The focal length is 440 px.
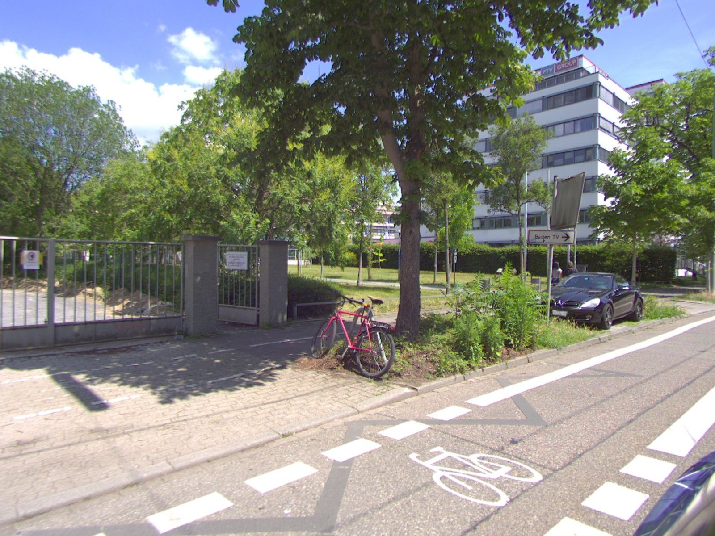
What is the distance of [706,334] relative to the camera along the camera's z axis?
1046 centimetres

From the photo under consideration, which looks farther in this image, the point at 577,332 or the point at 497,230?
the point at 497,230

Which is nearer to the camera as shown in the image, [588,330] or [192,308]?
[192,308]

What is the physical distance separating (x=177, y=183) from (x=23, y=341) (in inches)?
275

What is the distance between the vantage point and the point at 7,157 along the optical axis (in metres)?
26.6

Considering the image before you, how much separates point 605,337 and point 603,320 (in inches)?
49.8

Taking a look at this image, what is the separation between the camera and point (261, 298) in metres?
9.91

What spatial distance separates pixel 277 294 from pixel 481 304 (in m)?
4.44

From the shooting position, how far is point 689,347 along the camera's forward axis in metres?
8.78

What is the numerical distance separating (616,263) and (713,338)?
109 ft

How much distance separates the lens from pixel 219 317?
1051cm

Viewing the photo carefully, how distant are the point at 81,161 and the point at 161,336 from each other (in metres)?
25.0

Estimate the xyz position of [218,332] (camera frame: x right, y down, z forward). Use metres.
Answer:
(-2.88, 1.28, 9.01)

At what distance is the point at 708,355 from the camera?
25.8 feet

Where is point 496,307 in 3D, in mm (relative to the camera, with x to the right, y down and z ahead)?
(2547, 699, 8355)

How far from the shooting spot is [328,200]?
1502cm

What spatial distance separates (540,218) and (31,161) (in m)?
51.5

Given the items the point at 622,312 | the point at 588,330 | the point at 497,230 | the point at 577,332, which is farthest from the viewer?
the point at 497,230

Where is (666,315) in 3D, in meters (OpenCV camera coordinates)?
(9.06, 1.34, 13.62)

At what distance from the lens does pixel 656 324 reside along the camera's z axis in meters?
12.2

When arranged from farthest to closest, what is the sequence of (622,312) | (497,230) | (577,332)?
(497,230)
(622,312)
(577,332)

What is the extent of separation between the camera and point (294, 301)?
1094 cm

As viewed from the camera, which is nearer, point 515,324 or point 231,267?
point 515,324
